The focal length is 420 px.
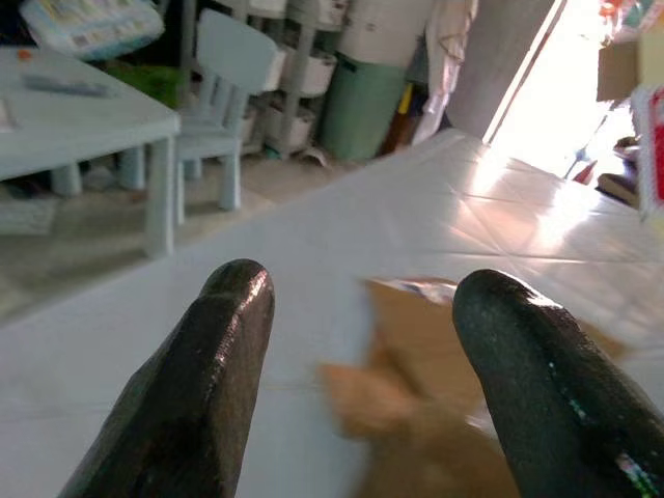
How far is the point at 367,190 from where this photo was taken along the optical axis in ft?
1.22

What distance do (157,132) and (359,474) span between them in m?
0.97

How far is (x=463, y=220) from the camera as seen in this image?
1.262 ft

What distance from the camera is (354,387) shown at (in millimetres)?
172

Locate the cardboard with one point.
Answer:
(426,353)

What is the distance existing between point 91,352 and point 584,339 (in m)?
0.17

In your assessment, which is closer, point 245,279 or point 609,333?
point 245,279

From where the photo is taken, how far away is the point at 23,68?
3.190ft

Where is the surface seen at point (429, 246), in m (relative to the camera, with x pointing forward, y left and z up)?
(0.321, -0.073, 0.001)

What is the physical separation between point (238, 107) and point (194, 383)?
4.667ft

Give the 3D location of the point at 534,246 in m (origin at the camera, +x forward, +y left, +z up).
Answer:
(0.387, -0.186, 0.001)

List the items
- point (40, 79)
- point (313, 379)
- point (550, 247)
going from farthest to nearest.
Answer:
point (40, 79) > point (550, 247) > point (313, 379)

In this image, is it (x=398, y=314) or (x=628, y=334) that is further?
(x=628, y=334)

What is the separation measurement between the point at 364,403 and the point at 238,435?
10.4 centimetres

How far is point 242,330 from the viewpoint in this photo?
7.5cm

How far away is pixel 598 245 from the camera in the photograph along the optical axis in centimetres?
43.9

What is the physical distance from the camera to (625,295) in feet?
1.17

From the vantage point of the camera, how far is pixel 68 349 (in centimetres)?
16.3
